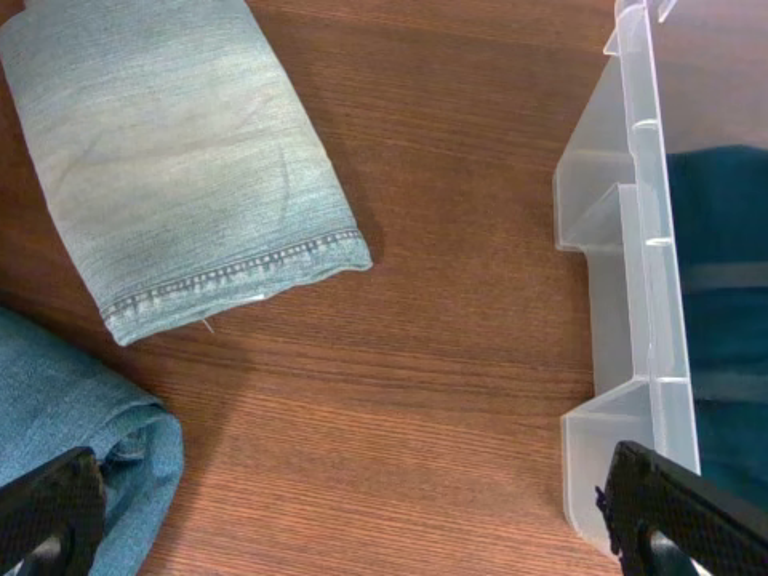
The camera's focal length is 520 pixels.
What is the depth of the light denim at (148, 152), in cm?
30.7
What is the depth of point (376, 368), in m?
0.309
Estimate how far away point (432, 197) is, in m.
0.343
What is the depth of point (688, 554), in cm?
7.4
